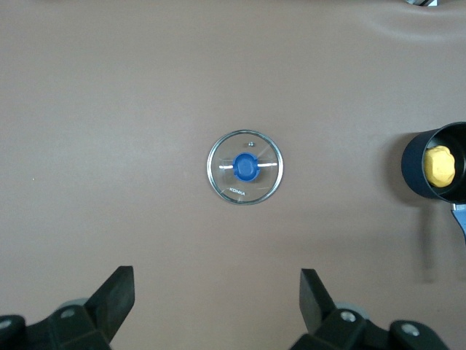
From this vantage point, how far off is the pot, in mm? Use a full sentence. The pot appears at a camera distance of 590mm.
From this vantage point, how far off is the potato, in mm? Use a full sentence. The potato appears at a camera distance of 605mm.
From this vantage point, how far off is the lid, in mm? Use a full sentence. The lid appears at a camera distance of 602mm.
